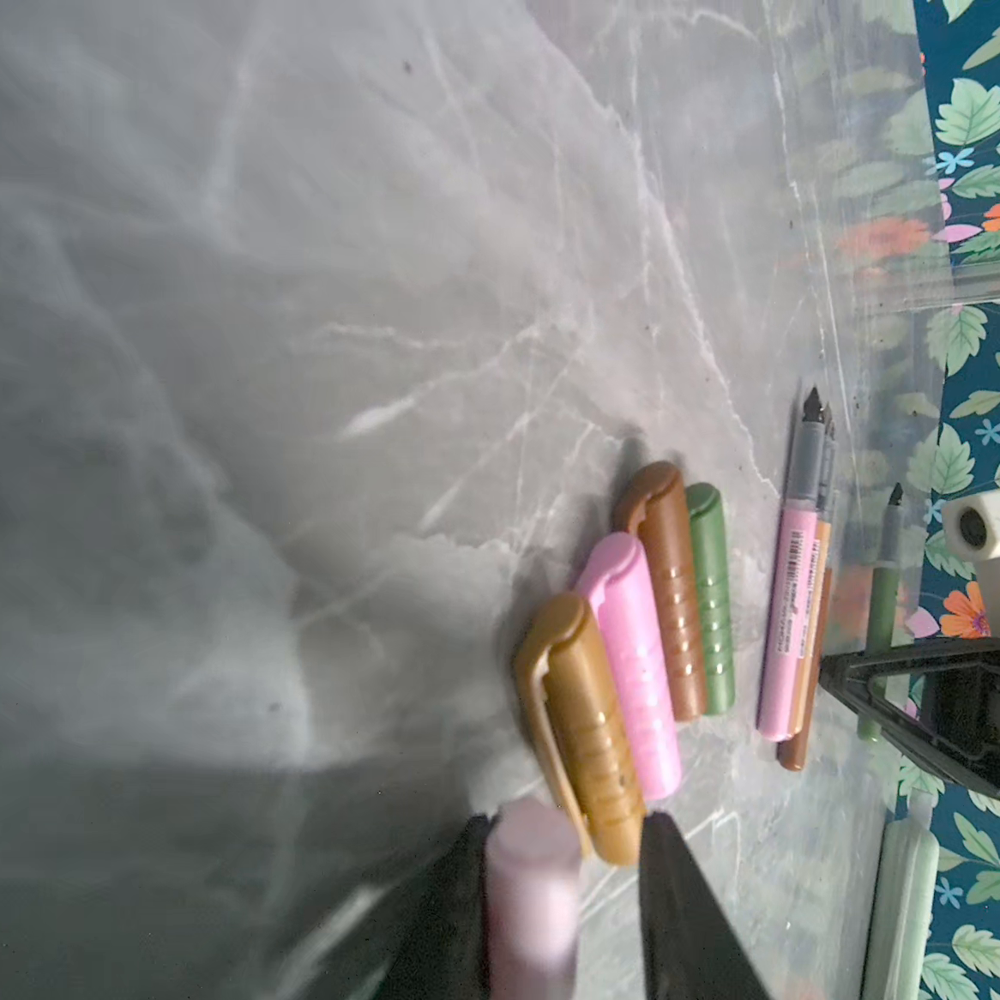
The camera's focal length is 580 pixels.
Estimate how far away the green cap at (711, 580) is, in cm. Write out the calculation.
Actual size ≈ 5.8 cm
Opposite edges: (703, 483), (724, 712)
Size in the image = √((724 − 703)² + (712 − 483)²) = 230 px
Distance = focal length × actual size / size in the image = 580 × 5.8 / 230 = 14.6 cm
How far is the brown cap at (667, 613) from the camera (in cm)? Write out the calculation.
Actual size ≈ 5.8 cm
Opposite edges: (643, 468), (685, 722)
Size in the image = √((685 − 643)² + (722 − 468)²) = 257 px
Distance = focal length × actual size / size in the image = 580 × 5.8 / 257 = 13.1 cm
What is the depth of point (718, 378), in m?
0.160
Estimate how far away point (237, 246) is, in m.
0.060
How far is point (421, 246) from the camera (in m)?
0.078
